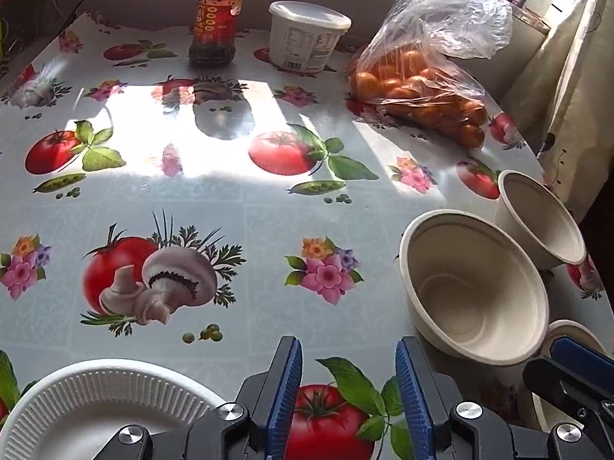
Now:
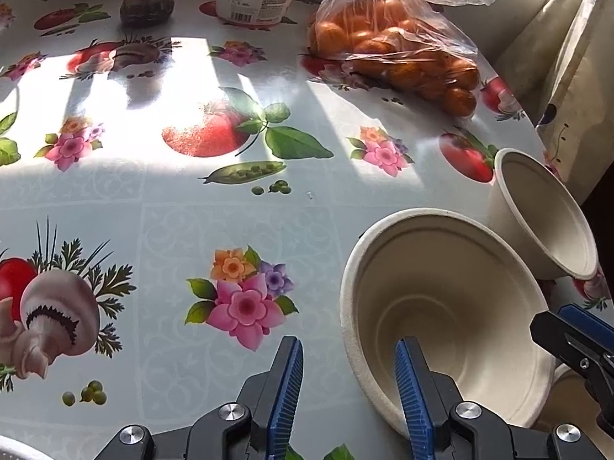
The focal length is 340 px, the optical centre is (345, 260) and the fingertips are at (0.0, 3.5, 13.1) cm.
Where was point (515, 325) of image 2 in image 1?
[521, 298]
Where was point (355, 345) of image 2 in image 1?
[407, 301]
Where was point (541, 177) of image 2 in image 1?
[538, 192]
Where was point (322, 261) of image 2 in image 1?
[377, 248]
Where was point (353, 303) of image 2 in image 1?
[403, 274]
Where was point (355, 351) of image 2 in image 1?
[407, 305]
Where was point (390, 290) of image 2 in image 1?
[425, 268]
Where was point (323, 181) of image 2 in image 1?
[373, 195]
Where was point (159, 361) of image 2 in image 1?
[266, 310]
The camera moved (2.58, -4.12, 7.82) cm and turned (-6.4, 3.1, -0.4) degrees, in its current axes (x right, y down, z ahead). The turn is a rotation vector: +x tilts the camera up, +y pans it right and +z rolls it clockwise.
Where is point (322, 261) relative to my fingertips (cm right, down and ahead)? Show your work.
In image 1: (377, 248)
Lens distortion: small
Without the rotation = (377, 248) rotated by (6.4, -3.1, 0.4) degrees = (359, 210)
Parallax in y = 210 - 261 = -51 px
Pixels from centre = 210 - 260 = -50 px
Depth = (focal length × move down - pixels from centre × move ahead) / parallax = (340 × (-4.12) - (-50) × 7.82) / (-51) = (-1400.8 - (-391)) / (-51) = -1009.8 / (-51) = 19.8 cm
Right of the camera = (x - centre x) × depth / focal length = (322 - 345) × 19.8 / 340 = -1.3 cm
Down from the camera = (y - centre y) × depth / focal length = (261 - 260) × 19.8 / 340 = 0.1 cm
From the fingertips = (right, down, depth) - fingertips = (-1.3, 0.1, 19.8) - (0.0, 3.5, 13.1) = (-1.3, -3.4, 6.7) cm
If I closed now, would that point be between the fingertips? no
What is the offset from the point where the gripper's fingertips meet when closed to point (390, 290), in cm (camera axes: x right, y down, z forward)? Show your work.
In image 1: (425, 268)
Lens distortion: small
Without the rotation = (425, 268) rotated by (6.4, -3.1, 0.4) degrees = (406, 231)
Parallax in y = 231 - 290 = -59 px
Pixels from centre = 231 - 260 = -29 px
Depth = (focal length × move down - pixels from centre × move ahead) / parallax = (340 × (-4.12) - (-29) × 7.82) / (-59) = (-1400.8 - (-226.78)) / (-59) = -1174.02 / (-59) = 19.9 cm
Right of the camera = (x - centre x) × depth / focal length = (390 - 345) × 19.9 / 340 = 2.6 cm
Down from the camera = (y - centre y) × depth / focal length = (290 - 260) × 19.9 / 340 = 1.8 cm
From the fingertips = (right, down, depth) - fingertips = (2.6, 1.8, 19.9) - (0.0, 3.5, 13.1) = (2.6, -1.7, 6.8) cm
If I closed now, would that point be between the fingertips? no
